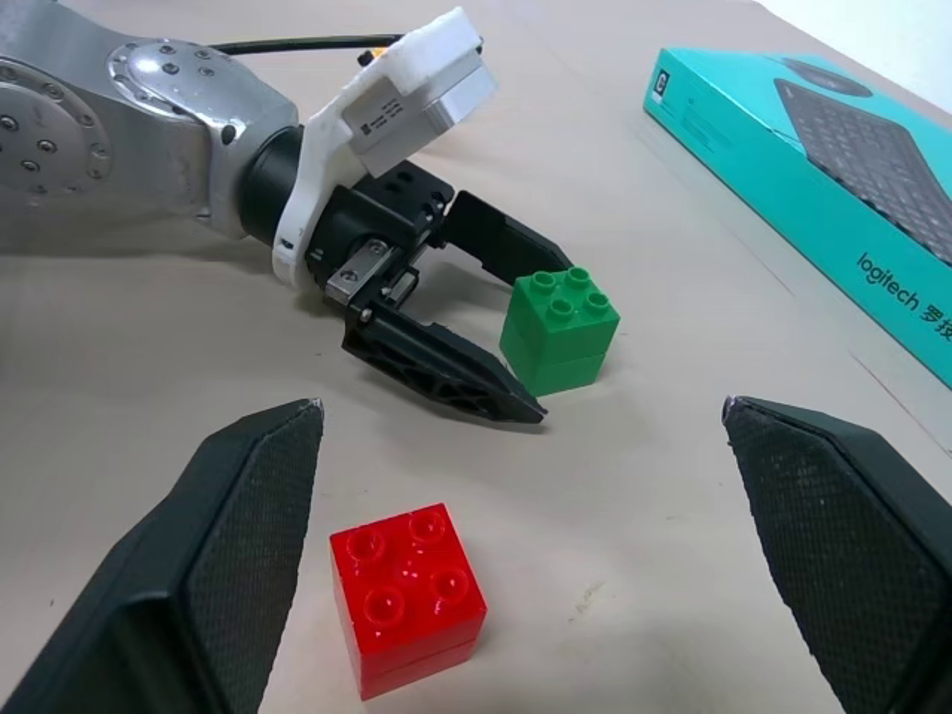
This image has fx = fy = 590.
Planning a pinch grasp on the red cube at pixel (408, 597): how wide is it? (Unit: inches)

1.2 inches

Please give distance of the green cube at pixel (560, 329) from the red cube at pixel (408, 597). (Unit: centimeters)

10.5 centimeters

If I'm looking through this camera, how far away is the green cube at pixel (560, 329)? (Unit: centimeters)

20.1 centimeters

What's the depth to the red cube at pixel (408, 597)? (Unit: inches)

5.1 inches

